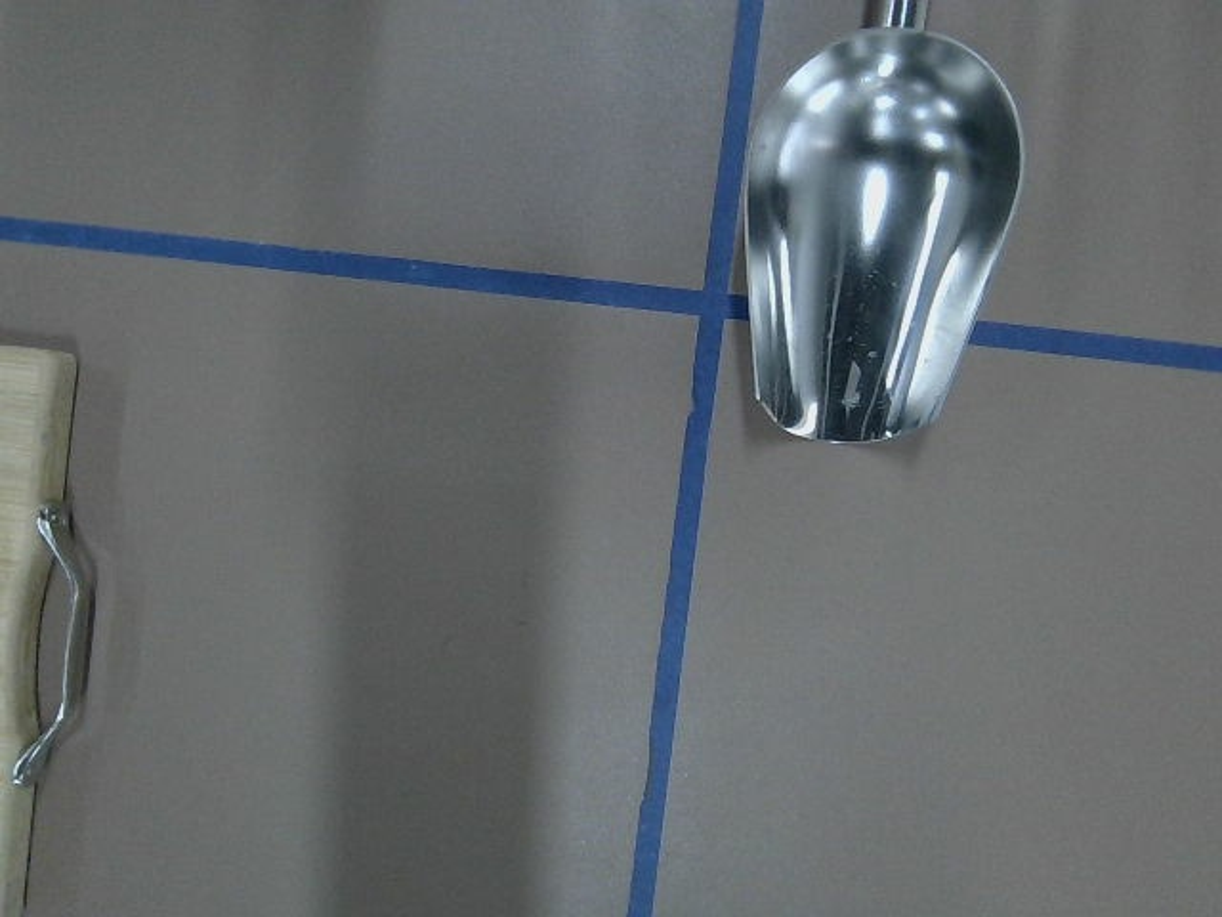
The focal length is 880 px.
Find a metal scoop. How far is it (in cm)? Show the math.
Location: (884, 167)
Endpoints: (747, 220), (1009, 220)
Apparent size = 1009 - 747 = 262 px
True size ≈ 9.3 cm
Depth = focal length × true size / apparent size = 880 × 9.3 / 262 = 31.2 cm
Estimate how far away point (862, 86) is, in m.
0.31
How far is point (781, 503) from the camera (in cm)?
35.9
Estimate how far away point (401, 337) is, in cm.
36.4
